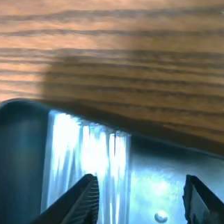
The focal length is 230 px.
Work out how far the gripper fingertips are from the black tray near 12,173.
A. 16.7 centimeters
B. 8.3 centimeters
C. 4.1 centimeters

B

